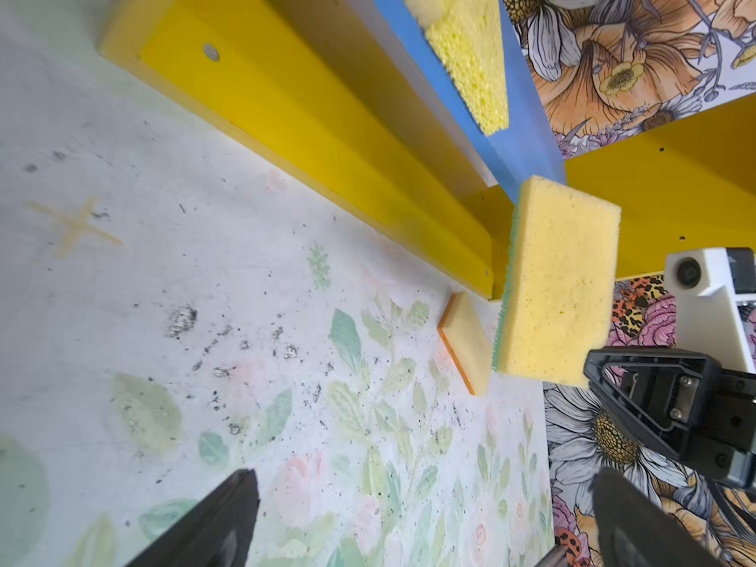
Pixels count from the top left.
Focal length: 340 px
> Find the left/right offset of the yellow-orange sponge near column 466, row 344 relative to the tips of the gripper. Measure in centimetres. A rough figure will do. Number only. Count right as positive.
5
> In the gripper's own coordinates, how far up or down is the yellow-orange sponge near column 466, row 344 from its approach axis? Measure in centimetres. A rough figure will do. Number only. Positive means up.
-16
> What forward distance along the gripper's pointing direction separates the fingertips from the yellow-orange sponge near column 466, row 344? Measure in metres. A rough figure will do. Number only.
0.30
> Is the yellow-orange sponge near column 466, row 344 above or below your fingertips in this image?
above
